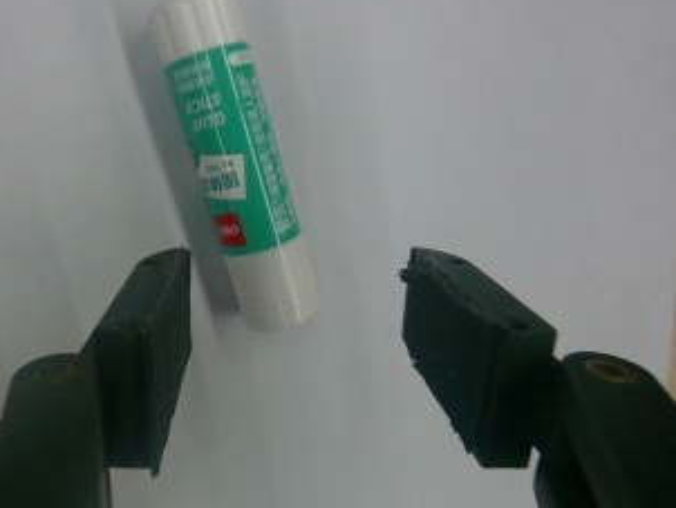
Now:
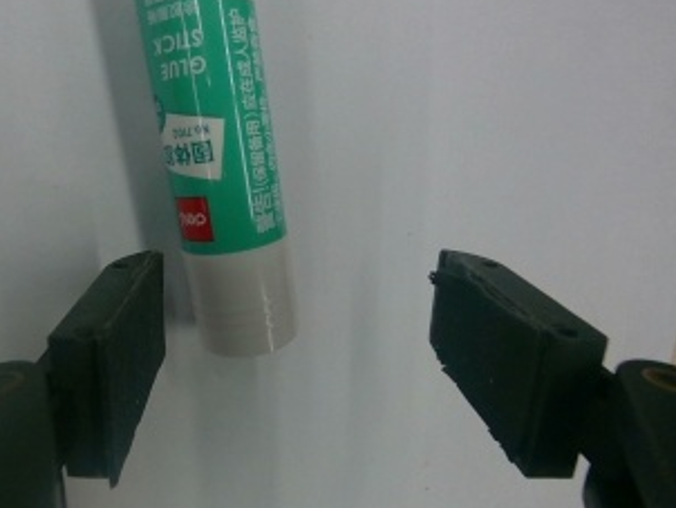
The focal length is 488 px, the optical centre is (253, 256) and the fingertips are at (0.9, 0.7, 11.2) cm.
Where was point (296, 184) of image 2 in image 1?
[304, 191]
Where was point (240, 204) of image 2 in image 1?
[262, 215]
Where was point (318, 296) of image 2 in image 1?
[334, 277]
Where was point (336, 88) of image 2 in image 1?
[326, 110]
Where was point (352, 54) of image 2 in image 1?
[336, 82]
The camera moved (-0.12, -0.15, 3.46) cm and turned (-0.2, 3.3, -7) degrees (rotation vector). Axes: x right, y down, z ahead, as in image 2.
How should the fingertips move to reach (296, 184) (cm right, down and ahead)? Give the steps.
Same point in image 1: (304, 191)
Lens distortion: small
Without the rotation = (304, 191) rotated by (0.2, -3.3, 7) degrees = (283, 195)
Disparity in x = 283 − 296 = -13 px
Pixels from centre = 283 − 253 = 30 px
Depth = (focal length × move right − pixels from centre × move ahead) ÷ disparity = (488 × (-0.12) − 30 × 3.46) ÷ (-13) = (-58.56 − 103.8) ÷ (-13) = -162.36 ÷ (-13) = 12.5 cm
Right of the camera = (x − centre x) × depth ÷ focal length = (296 − 253) × 12.5 ÷ 488 = 1.1 cm
Down from the camera = (y − centre y) × depth ÷ focal length = (184 − 256) × 12.5 ÷ 488 = -1.8 cm
From the fingertips = (right, down, depth) − fingertips = (1.1, -1.8, 12.5) − (0.9, 0.7, 11.2) = (0.2, -2.5, 1.3) cm
Between the fingers? no
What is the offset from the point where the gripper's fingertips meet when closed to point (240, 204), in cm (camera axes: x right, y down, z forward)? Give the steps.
Same point in image 1: (262, 215)
Lens distortion: small
Without the rotation = (262, 215) rotated by (0.2, -3.3, 7) degrees = (239, 213)
Disparity in y = 213 − 204 = 9 px, too small to triangulate
Depth by eye ≈ 10.1 cm
Right of the camera = (x − centre x) × depth ÷ focal length = (240 − 253) × 10.1 ÷ 488 = -0.3 cm
Down from the camera = (y − centre y) × depth ÷ focal length = (204 − 256) × 10.1 ÷ 488 = -1.1 cm
From the fingertips = (right, down, depth) − fingertips = (-0.3, -1.1, 10.1) − (0.9, 0.7, 11.2) = (-1.2, -1.8, -1.1) cm
Between the fingers? no
